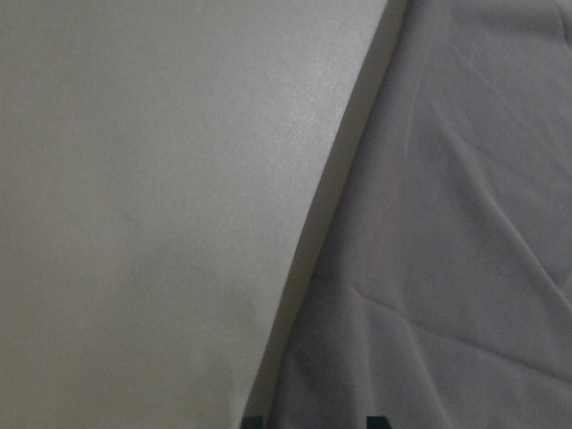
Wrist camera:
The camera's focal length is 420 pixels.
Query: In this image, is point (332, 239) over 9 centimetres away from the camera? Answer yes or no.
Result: Yes.
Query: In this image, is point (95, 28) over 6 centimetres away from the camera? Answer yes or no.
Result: Yes.
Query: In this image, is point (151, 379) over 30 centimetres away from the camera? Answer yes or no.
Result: No.
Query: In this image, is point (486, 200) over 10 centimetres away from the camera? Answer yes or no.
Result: Yes.
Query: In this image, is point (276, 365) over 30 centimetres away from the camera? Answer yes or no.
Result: No.
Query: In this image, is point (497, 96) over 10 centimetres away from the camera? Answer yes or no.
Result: Yes.
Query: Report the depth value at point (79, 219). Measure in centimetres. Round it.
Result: 15
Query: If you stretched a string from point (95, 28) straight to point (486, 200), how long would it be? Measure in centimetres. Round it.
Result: 23
